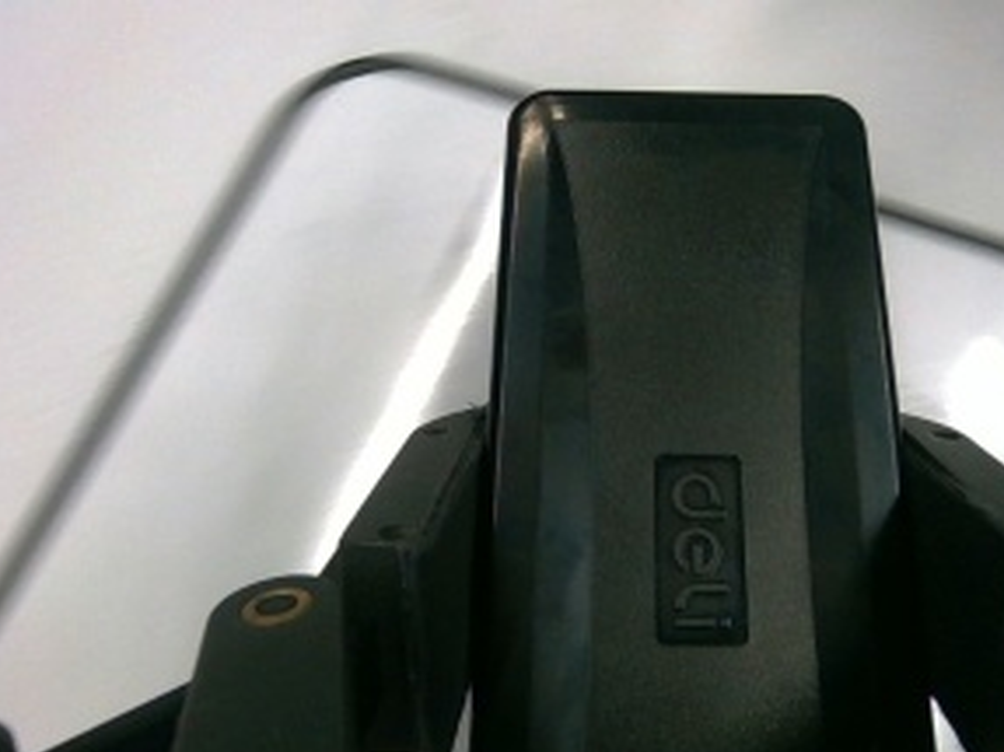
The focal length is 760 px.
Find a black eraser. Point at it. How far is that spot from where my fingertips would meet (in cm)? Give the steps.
Where the fingertips would meet: pixel (684, 463), depth ≈ 11.2 cm
Black eraser: pixel (680, 456), depth ≈ 7.8 cm
Forward = object depth − fingertip depth = 7.8 − 11.2 = -3.4 cm
Right of the fingertips ≈ -0.4 cm
Down from the fingertips ≈ -0.3 cm
Distance = √(forward² + right² + down²) = √((-3.4)² + (-0.4)² + (-0.3)²) = 3.4 cm
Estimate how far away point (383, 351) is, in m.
0.123
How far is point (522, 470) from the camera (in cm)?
7.8
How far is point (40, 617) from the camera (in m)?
0.112
